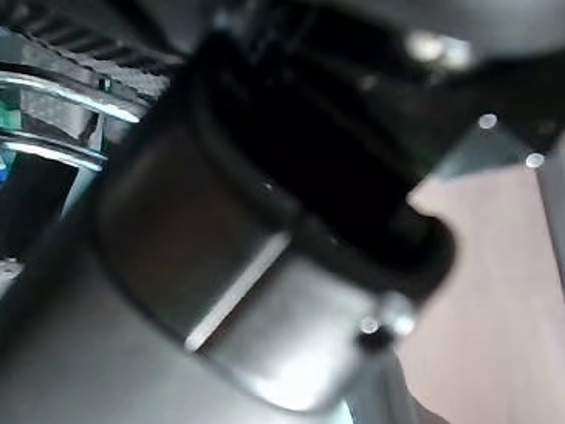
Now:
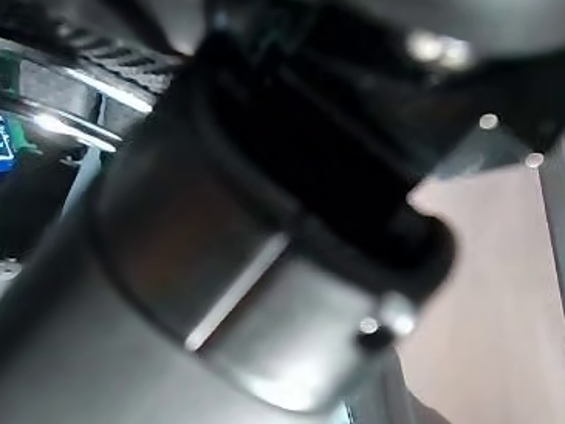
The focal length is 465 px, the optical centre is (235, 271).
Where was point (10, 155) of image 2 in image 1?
[2, 165]
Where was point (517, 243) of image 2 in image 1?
[519, 243]
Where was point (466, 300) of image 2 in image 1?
[469, 303]
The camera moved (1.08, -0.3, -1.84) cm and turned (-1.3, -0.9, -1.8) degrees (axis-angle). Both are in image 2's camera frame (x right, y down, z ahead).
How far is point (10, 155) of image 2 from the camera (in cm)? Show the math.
Same point in image 1: (2, 165)
Lens distortion: small
Without the rotation = (2, 165) rotated by (1.3, 0.9, 1.8) degrees = (13, 148)
Shift in y = 148 − 155 = -7 px, too small to triangulate
Depth ≈ 46.1 cm
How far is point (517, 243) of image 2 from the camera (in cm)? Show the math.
Same point in image 1: (519, 243)
Lens distortion: small
Without the rotation = (519, 243) rotated by (1.3, 0.9, 1.8) degrees = (530, 241)
Shift in x = 530 − 517 = 13 px
Pixels from centre = 530 − 235 = 295 px
Depth = (focal length × move right − pixels from centre × move ahead) / shift = (465 × 1.08 − 295 × (-1.84)) / 13 = (502.2 − (-542.8)) / 13 = 1045 / 13 = 80.4 cm
